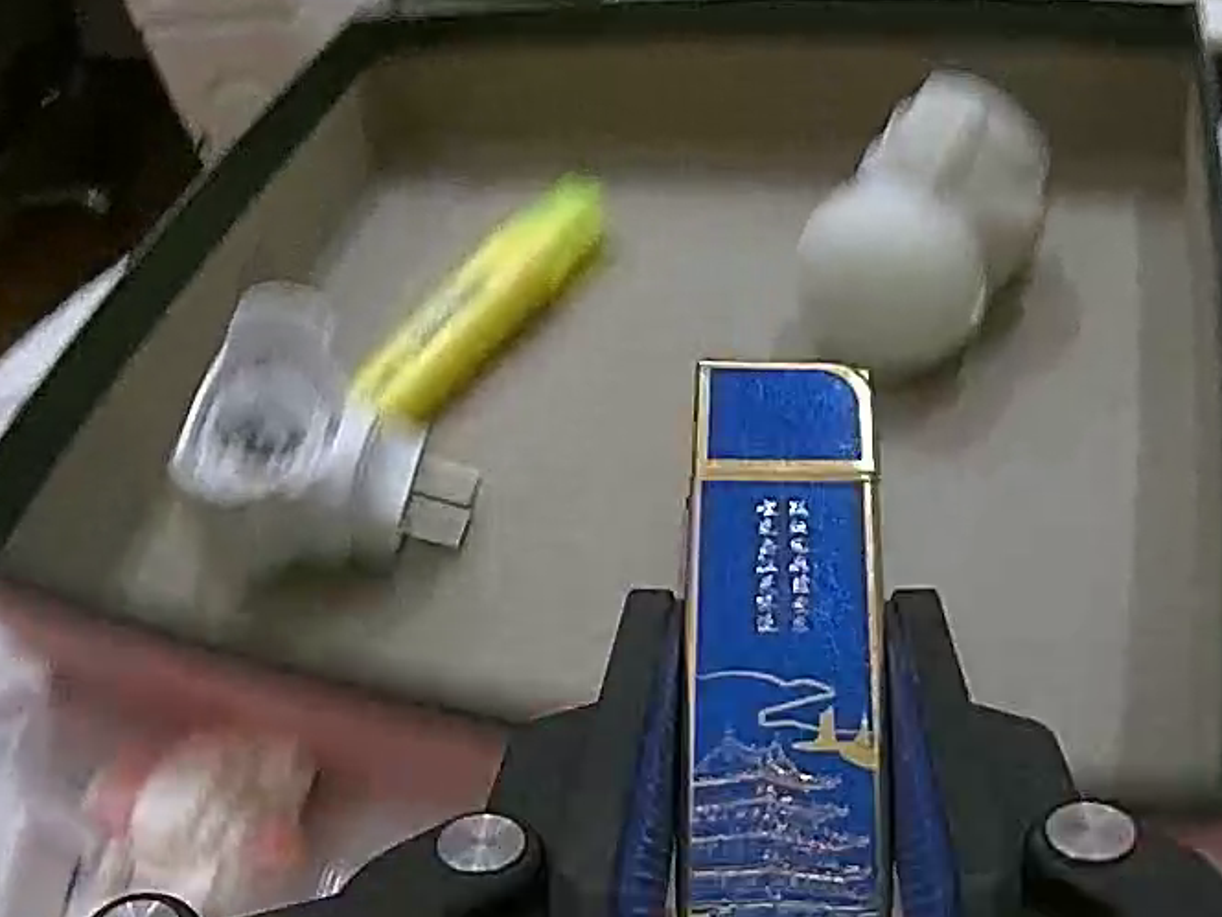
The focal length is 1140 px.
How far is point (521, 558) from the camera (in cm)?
25.8
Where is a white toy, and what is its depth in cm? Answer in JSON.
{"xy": [943, 223], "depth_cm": 26.1}
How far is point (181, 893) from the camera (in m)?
0.18
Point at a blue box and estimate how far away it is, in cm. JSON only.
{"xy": [784, 739], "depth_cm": 9.7}
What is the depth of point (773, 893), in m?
0.09
